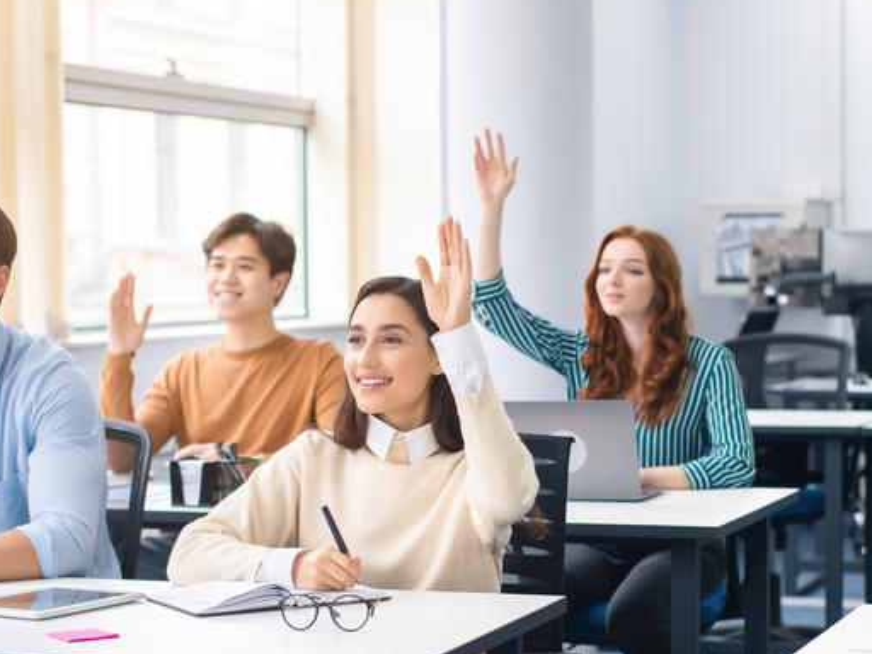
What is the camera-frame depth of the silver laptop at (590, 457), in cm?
354.3
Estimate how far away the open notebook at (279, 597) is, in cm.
243.8
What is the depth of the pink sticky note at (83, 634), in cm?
224.4
